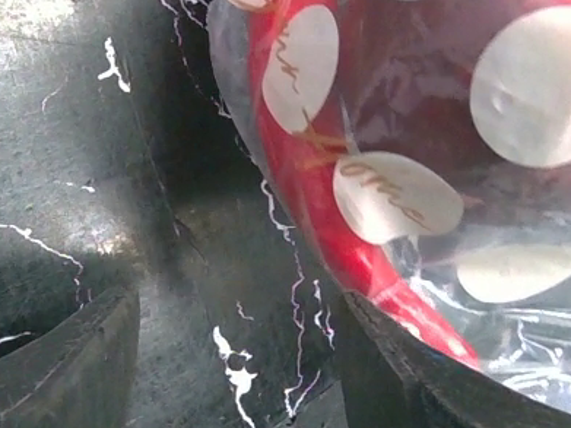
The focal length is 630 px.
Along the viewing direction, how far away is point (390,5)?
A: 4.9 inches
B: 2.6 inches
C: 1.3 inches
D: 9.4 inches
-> A
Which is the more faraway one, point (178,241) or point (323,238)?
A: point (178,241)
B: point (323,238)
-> A
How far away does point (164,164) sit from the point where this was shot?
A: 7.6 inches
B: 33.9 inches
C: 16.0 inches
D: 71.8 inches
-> A
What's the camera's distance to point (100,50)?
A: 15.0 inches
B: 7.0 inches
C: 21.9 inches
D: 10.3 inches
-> B
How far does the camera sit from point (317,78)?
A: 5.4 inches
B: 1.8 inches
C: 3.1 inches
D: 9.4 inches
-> A
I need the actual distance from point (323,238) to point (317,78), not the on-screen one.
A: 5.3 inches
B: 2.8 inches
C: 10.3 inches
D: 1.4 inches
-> D
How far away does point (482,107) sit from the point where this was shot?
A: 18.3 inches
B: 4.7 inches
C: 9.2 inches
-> B
